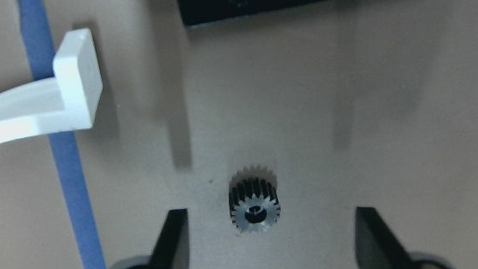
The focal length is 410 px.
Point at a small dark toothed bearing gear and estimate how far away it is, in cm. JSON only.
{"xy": [253, 199], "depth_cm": 16.8}
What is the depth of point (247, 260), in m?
0.197
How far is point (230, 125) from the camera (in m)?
0.165
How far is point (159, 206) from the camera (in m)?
0.178
